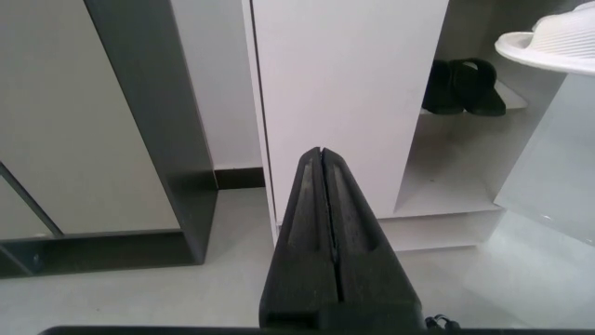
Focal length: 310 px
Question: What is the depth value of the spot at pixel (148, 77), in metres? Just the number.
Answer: 0.37

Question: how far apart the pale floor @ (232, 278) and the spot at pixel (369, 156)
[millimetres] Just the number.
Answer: 313

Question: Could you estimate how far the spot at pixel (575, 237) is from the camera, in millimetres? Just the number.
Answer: 425

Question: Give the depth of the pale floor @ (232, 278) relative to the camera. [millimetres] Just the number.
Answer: 523

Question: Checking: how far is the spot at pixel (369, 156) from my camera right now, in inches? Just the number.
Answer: 16

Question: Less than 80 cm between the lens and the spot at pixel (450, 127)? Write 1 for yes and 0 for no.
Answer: 1

